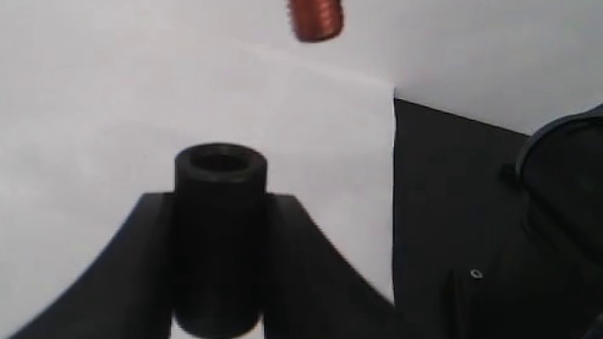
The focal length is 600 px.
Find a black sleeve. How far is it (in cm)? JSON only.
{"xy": [220, 242], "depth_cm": 10.3}
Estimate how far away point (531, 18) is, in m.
0.628
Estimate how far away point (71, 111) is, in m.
0.545
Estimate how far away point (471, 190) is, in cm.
58.3
